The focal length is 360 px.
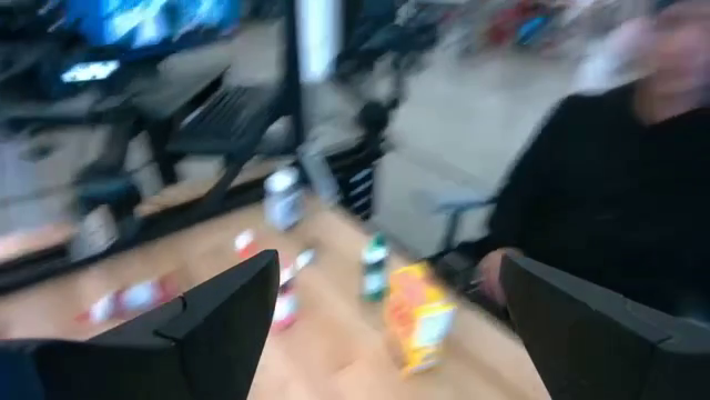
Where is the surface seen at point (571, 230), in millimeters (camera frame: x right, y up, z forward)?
(374, -45, 623)

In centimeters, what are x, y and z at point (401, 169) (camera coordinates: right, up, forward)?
(24.3, 19.7, 202.3)

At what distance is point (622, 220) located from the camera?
56.2cm

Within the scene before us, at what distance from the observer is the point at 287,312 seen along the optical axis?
1.688 feet

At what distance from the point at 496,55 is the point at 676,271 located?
4.597ft

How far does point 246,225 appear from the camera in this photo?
729 millimetres

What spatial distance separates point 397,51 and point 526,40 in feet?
2.314

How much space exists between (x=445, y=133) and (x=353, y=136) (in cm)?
102.9

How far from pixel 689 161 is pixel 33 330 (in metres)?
0.948

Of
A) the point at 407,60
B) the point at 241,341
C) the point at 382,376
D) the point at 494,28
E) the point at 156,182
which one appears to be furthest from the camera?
the point at 494,28

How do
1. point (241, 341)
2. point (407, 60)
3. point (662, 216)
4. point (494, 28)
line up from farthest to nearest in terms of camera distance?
1. point (494, 28)
2. point (407, 60)
3. point (662, 216)
4. point (241, 341)

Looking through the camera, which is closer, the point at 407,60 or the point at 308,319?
the point at 308,319

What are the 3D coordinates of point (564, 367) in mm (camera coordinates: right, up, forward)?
(46, -36, 79)

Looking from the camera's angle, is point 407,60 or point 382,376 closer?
point 382,376

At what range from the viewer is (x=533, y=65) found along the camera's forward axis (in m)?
1.547

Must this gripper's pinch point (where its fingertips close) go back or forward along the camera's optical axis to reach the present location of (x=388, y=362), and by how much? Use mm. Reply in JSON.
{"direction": "forward", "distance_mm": 372}

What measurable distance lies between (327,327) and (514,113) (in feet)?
4.978

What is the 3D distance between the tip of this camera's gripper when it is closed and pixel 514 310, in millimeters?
36

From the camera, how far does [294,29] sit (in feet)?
2.384

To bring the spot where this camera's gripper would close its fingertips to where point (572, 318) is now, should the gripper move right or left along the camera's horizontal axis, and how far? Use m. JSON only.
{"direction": "right", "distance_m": 0.036}

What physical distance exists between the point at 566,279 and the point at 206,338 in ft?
0.263

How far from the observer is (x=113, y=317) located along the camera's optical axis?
524 millimetres

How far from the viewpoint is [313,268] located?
2.066 ft

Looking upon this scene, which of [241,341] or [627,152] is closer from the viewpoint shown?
[241,341]

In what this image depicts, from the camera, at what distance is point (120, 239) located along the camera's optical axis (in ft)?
2.055

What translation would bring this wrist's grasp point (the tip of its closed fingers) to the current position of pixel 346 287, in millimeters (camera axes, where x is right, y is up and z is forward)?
(-28, -118, 487)

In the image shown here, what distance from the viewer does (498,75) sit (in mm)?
1696
